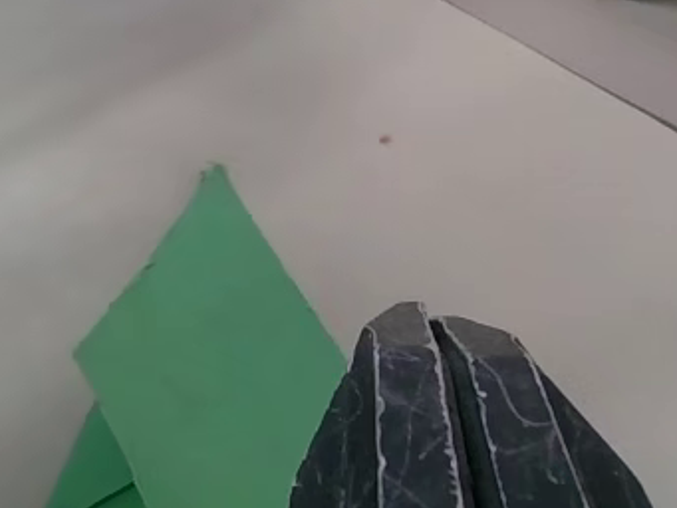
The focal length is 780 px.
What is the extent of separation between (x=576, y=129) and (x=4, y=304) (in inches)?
6.46

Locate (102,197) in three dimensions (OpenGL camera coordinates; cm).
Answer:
(-6.4, 1.5, -21.3)

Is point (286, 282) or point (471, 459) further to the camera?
point (286, 282)

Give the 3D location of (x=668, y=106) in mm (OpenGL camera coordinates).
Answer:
(102, 46, -233)

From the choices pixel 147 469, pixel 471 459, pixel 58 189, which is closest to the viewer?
pixel 471 459

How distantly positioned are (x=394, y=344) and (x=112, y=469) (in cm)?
9.9

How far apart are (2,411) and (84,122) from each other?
3.61 inches

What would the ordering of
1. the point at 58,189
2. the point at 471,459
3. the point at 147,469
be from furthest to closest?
1. the point at 58,189
2. the point at 147,469
3. the point at 471,459

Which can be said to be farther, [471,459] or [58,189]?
[58,189]

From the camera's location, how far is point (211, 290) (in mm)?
178

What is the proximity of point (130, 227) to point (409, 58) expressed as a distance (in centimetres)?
10.5

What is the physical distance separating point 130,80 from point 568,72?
13.9 centimetres

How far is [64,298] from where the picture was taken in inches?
7.67

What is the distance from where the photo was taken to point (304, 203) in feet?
0.683

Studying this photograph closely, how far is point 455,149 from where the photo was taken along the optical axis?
22.2cm

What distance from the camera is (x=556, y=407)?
71mm

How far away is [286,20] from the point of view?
10.30 inches

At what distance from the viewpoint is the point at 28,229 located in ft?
0.687

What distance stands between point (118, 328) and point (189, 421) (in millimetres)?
31

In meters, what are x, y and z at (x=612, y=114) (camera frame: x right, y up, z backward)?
(0.083, 0.043, -0.231)

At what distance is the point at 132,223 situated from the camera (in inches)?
8.14

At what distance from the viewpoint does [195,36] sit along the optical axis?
0.257 metres

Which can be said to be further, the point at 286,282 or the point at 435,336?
the point at 286,282
